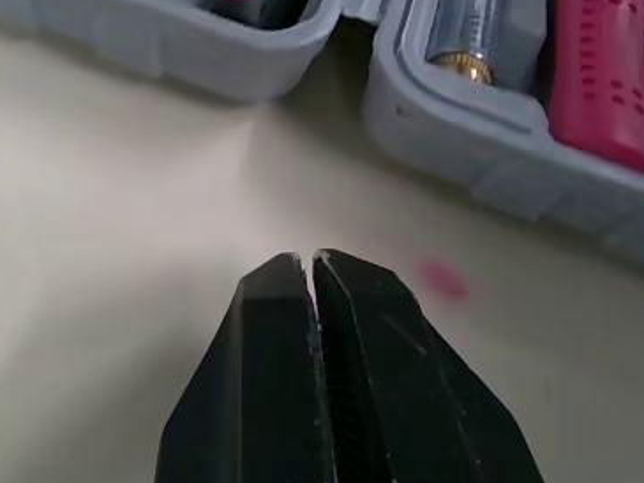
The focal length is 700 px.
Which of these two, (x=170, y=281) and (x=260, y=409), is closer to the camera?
(x=260, y=409)

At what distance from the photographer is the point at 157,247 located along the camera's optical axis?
0.117m

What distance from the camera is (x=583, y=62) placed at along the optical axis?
0.467 ft

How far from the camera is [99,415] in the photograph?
0.101 metres

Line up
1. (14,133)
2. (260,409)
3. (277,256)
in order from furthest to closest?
(14,133)
(277,256)
(260,409)

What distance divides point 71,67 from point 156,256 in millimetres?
45

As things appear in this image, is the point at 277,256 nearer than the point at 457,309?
Yes

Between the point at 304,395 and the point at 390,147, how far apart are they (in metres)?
0.073

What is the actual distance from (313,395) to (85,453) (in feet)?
0.158

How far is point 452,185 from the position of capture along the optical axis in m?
0.140

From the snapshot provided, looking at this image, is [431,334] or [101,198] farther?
[101,198]

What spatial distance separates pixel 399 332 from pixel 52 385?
5.6 cm

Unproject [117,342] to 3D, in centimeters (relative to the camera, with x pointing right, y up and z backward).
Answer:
(-3.2, -1.6, -10.7)

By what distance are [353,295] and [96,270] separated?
0.169 ft

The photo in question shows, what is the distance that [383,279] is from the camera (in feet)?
0.282

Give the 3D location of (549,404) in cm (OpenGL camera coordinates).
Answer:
(3.8, -2.7, -12.2)

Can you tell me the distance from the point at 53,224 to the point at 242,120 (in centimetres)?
4.2

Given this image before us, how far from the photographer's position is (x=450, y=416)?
66 mm

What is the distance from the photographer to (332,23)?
0.125 m

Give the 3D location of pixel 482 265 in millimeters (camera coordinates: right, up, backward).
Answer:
(30, -4, -133)

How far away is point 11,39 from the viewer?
0.428 ft

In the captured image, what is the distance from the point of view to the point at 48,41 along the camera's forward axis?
13.2 centimetres

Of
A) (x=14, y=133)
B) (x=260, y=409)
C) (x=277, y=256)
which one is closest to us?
(x=260, y=409)
